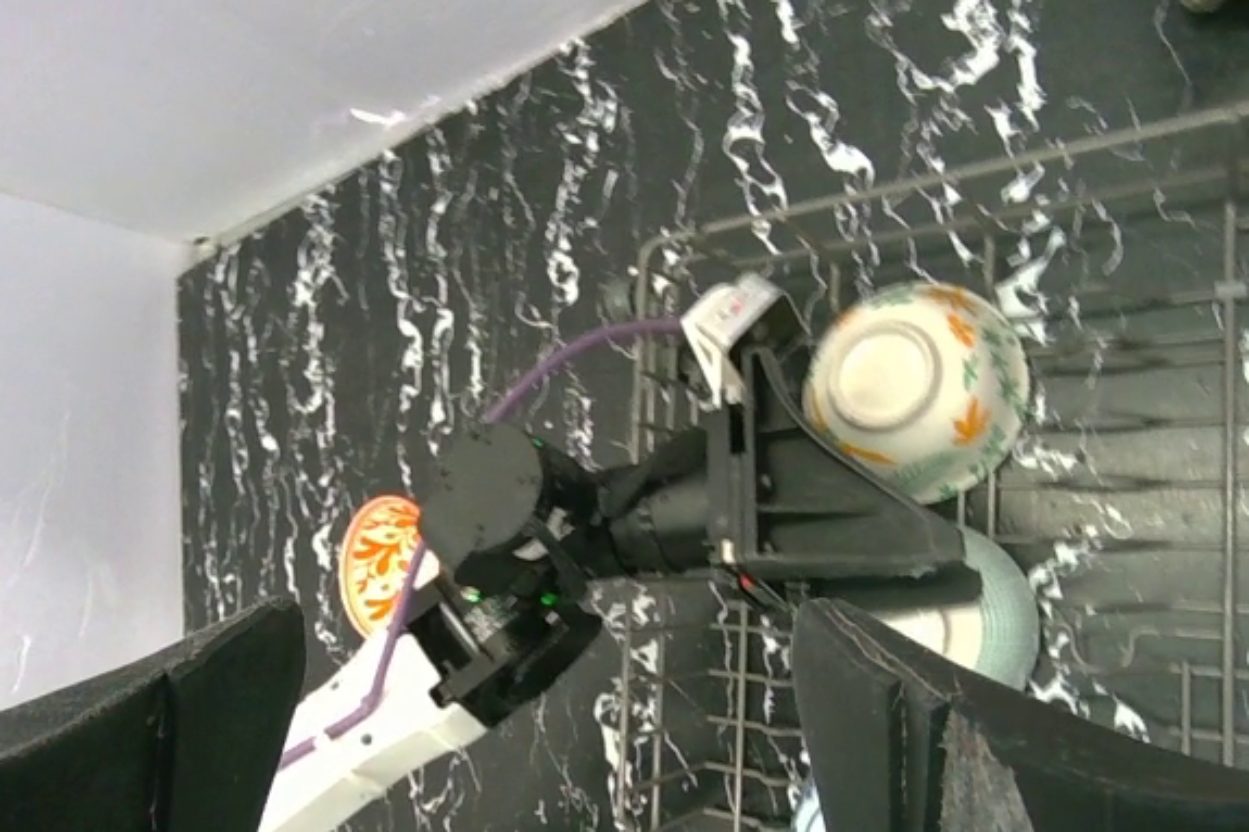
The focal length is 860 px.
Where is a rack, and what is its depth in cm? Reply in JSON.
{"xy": [1126, 246], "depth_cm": 41.7}
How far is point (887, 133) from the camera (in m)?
0.491
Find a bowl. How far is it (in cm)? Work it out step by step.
Pixel: (919, 383)
Edges: (835, 324), (1012, 442)
Apparent size = √((1012 − 835)² + (442 − 324)²) = 213 px
Actual size ≈ 10.7 cm
Depth = focal length × actual size / apparent size = 860 × 10.7 / 213 = 43.2 cm
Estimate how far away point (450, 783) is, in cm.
67.7
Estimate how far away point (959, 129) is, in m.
0.467
